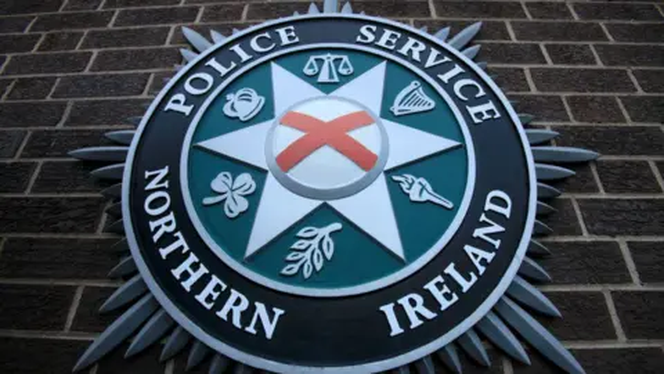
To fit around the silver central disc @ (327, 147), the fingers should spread 0.27 meters.
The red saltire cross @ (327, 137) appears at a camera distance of 1.28 meters.
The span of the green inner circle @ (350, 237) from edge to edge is 0.58 meters.
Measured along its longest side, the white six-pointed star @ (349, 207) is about 0.56 meters.
